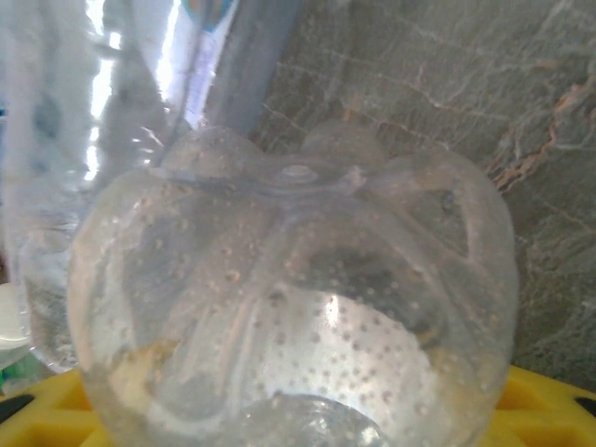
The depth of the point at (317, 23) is 8.6 centimeters.
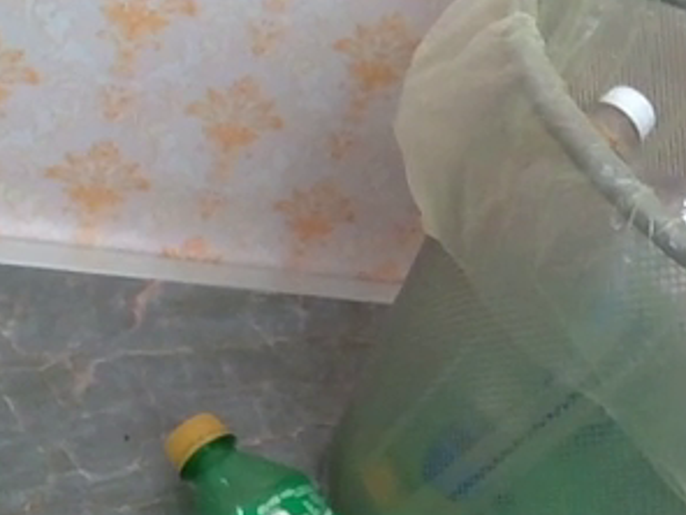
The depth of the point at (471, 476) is 36.9 centimeters.
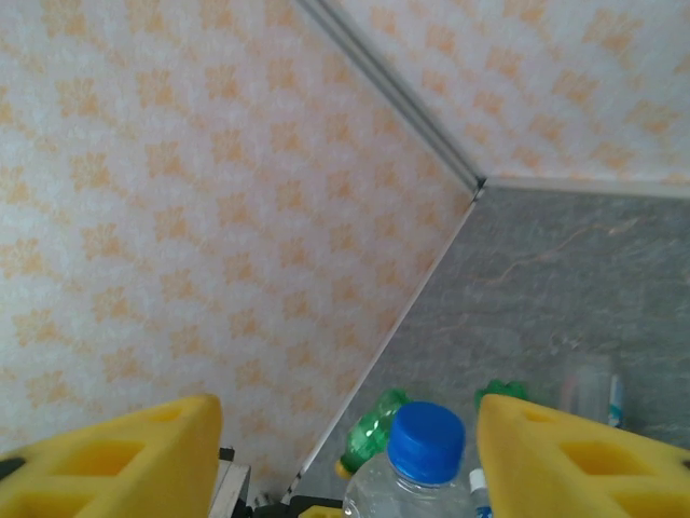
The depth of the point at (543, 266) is 60.1 centimeters.
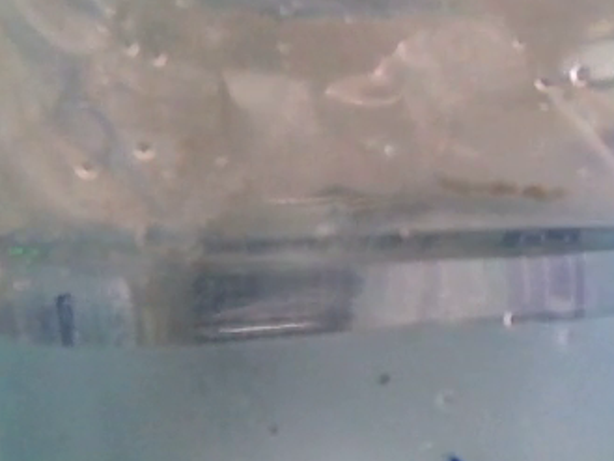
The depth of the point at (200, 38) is 6.4 centimeters.
